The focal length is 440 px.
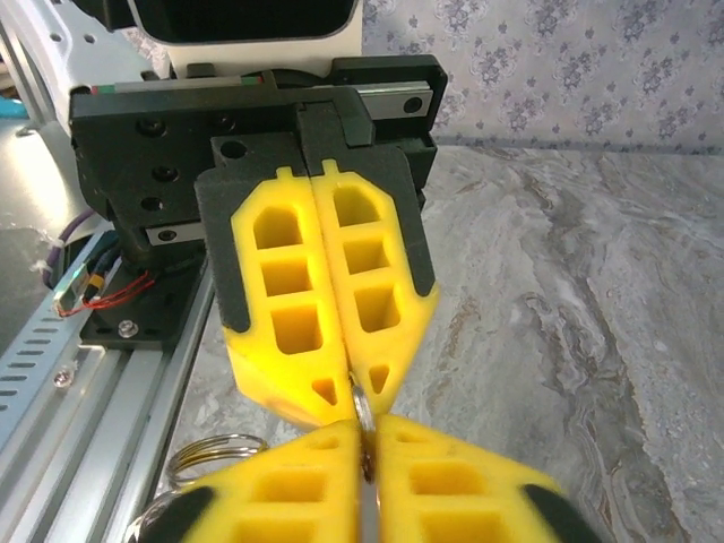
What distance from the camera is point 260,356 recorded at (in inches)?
3.67

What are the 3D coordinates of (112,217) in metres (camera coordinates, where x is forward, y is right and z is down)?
(0.325, -0.186, -0.040)

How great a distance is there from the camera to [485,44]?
580mm

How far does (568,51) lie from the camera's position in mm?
587

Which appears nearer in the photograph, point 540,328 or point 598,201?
point 540,328

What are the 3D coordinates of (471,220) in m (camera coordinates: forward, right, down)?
(0.477, 0.116, -0.056)

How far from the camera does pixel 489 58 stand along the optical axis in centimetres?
59.0

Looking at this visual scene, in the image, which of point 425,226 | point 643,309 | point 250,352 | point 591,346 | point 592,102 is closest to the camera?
point 250,352

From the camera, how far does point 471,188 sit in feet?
1.733

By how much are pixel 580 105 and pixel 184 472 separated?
26.44 inches

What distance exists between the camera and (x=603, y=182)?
559 mm

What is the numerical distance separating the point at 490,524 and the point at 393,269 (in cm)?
5.9

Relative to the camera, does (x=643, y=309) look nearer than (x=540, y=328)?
No

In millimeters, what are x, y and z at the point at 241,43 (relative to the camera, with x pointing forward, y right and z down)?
(120, -33, -62)

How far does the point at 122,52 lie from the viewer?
301 millimetres

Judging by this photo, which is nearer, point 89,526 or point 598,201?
point 89,526

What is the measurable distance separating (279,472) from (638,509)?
0.906ft

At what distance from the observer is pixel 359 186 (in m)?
0.108

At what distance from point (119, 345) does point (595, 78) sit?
665mm

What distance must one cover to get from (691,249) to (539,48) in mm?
322

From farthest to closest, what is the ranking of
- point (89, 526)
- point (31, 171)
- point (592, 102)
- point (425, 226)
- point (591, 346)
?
point (592, 102), point (31, 171), point (425, 226), point (591, 346), point (89, 526)

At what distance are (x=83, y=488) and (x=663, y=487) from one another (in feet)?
1.129

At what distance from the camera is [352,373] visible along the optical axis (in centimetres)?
9.7
